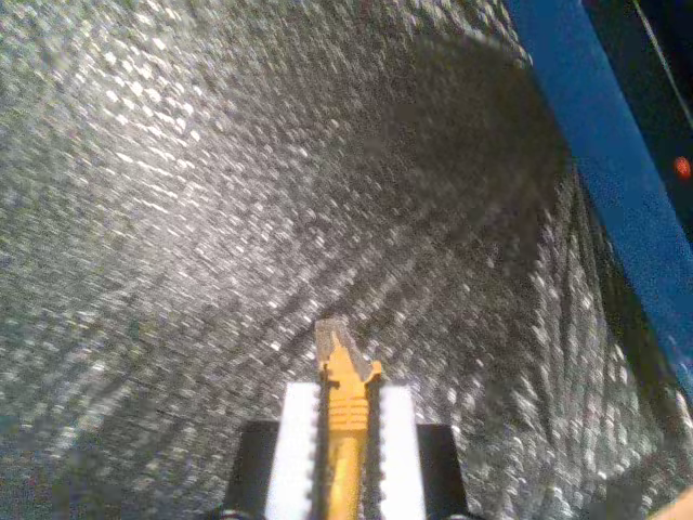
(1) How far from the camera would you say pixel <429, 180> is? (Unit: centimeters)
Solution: 35.3 cm
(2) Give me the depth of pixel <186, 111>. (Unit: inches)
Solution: 13.3 in
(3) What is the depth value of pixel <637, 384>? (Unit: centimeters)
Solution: 34.6 cm
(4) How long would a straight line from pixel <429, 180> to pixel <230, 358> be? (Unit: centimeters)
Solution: 13.9 cm
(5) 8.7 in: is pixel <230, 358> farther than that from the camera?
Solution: yep
